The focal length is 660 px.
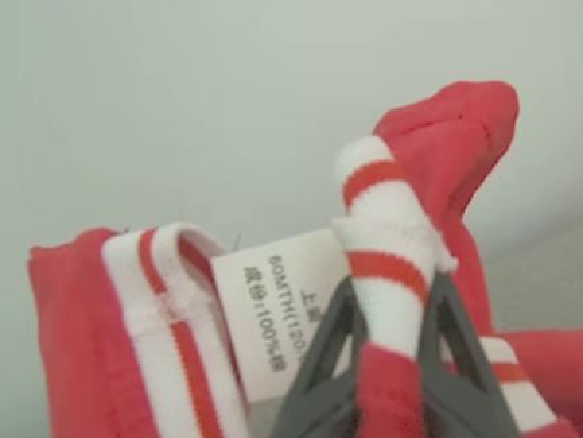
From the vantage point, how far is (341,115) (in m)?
0.497

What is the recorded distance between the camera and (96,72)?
16.14 inches

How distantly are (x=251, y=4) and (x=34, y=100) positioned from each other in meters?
0.143

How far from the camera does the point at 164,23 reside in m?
0.415

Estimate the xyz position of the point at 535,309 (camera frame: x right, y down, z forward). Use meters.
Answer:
(0.161, 0.059, 0.410)

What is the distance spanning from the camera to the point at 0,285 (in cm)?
43.7

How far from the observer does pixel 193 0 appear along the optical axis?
0.417 meters

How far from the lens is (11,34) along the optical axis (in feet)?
1.255

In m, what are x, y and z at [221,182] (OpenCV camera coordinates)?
(-0.048, -0.025, 0.476)

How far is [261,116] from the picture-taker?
0.469 m

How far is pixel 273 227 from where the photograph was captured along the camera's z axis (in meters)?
0.510

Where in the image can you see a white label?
[280,313]
